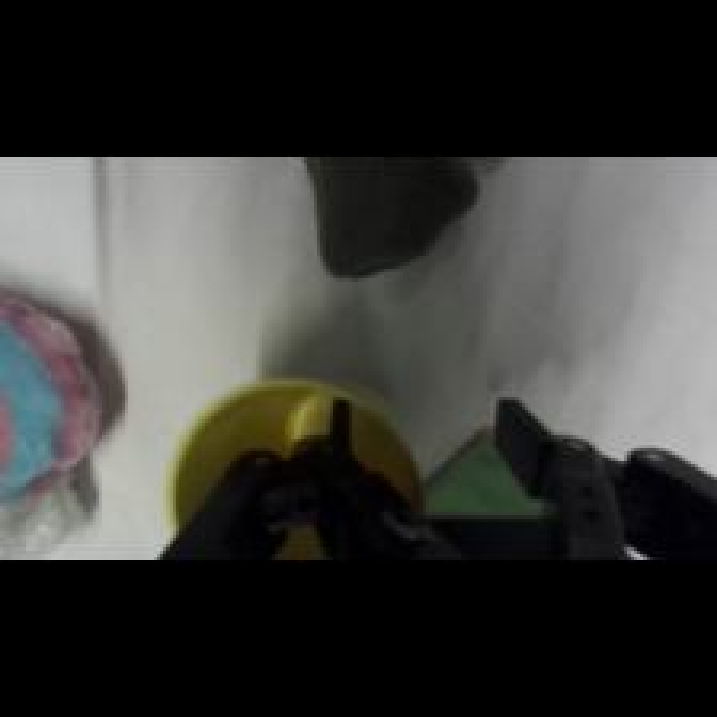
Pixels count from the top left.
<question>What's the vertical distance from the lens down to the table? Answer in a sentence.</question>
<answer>It's 182 millimeters up.</answer>
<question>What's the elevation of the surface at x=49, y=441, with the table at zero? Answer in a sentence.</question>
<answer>Its height is 37 millimeters.</answer>
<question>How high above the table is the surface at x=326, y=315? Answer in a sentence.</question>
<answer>Its height is 0 millimeters.</answer>
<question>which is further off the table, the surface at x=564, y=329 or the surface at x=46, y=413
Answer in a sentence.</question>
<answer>The surface at x=46, y=413 is higher.</answer>
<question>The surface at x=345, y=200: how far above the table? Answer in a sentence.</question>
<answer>It's 33 millimeters up.</answer>
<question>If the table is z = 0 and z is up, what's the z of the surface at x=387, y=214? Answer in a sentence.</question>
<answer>Its height is 30 millimeters.</answer>
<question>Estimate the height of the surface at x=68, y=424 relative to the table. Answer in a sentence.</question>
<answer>It's 31 millimeters up.</answer>
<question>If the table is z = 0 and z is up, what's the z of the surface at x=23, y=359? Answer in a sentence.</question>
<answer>It's 35 millimeters up.</answer>
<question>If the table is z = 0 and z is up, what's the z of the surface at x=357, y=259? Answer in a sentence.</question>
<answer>It's 26 millimeters up.</answer>
